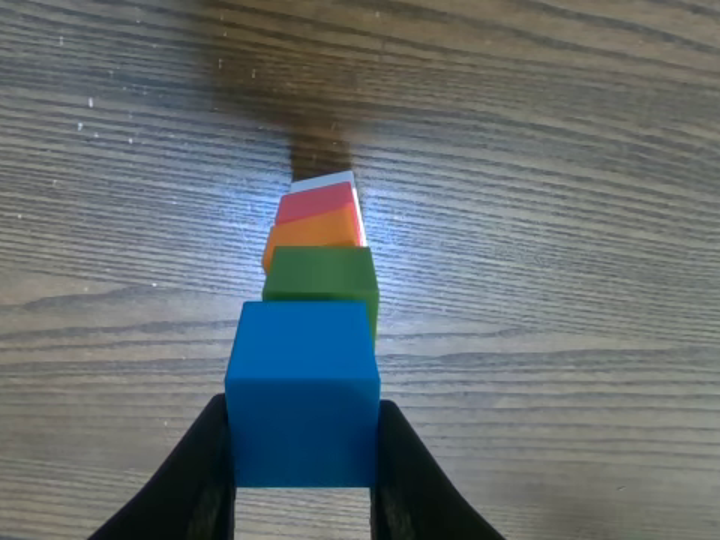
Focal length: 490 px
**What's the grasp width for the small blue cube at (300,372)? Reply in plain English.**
The small blue cube at (300,372) is roughly 25 millimetres across.

